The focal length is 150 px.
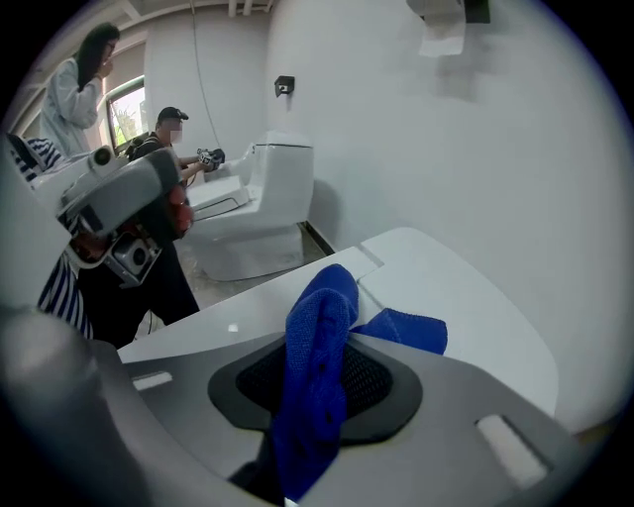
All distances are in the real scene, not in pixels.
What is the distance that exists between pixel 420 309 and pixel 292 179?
0.53m

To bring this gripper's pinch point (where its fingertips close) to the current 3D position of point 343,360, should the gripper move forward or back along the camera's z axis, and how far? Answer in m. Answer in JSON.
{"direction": "back", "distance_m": 0.024}

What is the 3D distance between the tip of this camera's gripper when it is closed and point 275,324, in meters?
0.04

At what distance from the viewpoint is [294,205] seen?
568 millimetres

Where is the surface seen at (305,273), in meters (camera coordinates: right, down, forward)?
(-0.014, 0.022, 0.171)

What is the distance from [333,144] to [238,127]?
1.82 meters

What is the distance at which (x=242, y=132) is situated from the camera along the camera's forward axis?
151.6cm

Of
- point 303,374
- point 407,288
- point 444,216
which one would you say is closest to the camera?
point 303,374

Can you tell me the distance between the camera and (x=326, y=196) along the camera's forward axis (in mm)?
770

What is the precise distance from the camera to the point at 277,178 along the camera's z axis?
0.47 metres

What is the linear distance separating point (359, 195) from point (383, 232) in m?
0.18

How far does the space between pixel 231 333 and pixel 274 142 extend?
1.750 feet

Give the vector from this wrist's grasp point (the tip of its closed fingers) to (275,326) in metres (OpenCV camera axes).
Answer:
(-0.031, 0.013, 0.020)

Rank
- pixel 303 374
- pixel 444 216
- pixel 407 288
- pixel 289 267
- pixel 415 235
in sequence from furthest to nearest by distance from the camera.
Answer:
pixel 289 267 > pixel 444 216 > pixel 415 235 > pixel 407 288 > pixel 303 374

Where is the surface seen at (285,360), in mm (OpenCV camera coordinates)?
(-20, 66, 80)

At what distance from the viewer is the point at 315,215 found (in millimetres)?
947

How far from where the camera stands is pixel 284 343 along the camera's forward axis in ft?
0.27

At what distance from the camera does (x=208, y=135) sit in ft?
4.46

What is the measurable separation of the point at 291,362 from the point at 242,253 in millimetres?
682

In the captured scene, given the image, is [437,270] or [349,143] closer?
[437,270]

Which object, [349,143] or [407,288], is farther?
[349,143]

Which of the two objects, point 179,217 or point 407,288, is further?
point 407,288

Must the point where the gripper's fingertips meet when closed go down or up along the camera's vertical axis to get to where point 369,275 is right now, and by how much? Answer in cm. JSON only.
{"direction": "up", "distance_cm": 2.8}

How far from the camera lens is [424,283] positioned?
15.9 centimetres

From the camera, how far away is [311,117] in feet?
2.14

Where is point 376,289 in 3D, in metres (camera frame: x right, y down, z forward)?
(0.065, 0.039, 0.155)

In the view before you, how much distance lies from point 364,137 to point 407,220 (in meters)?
0.33
